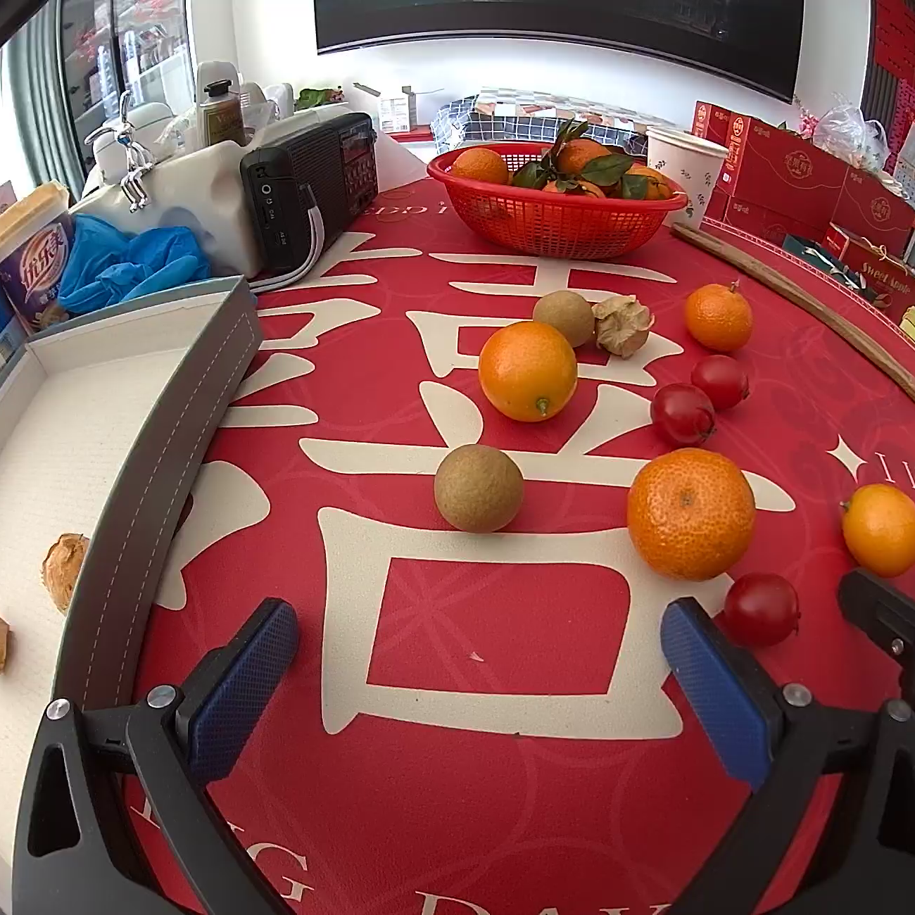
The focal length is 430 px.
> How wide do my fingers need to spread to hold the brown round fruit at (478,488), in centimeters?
The brown round fruit at (478,488) measures 2.5 centimetres across.
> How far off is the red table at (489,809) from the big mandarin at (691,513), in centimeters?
A straight line from the big mandarin at (691,513) to the red table at (489,809) would be 9.1 centimetres long.
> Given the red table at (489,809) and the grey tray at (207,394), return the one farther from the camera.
Of the red table at (489,809) and the grey tray at (207,394), the one with the larger depth is the grey tray.
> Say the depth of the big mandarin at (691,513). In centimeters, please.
The image puts the big mandarin at (691,513) at a depth of 10.1 centimetres.
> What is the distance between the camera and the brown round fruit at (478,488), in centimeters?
As far as I can tell, the brown round fruit at (478,488) is 11.5 centimetres from the camera.
